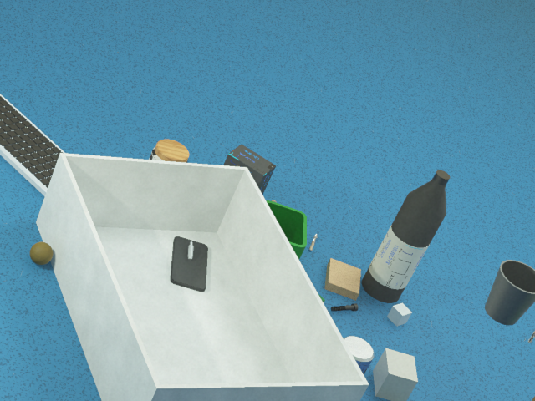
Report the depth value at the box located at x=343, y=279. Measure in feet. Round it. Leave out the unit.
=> 9
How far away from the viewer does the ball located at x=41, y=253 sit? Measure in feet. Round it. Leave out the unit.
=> 8
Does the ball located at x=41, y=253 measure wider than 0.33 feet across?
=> no
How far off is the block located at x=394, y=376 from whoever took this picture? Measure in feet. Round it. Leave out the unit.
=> 8
